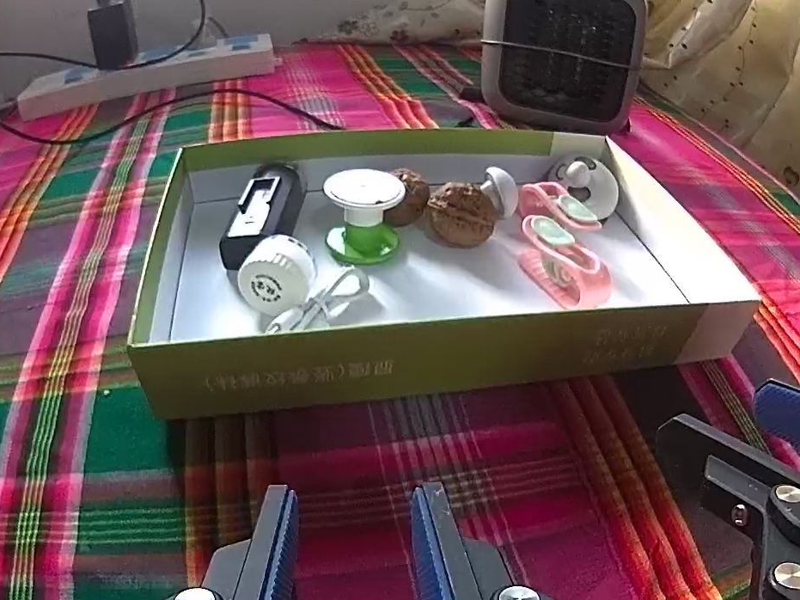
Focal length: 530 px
In the camera's frame, moving the white power strip near 235,57 to where the white round gadget near 278,271 is takes 0.079 metres right, 0.245 metres down and 0.226 metres back.
the on-screen vertical direction for getting the white round gadget to the grey heater is up
Left/right direction to push the grey heater to the white round gadget: left.
the depth move for the grey heater to reach the white round gadget, relative to the camera, is closer
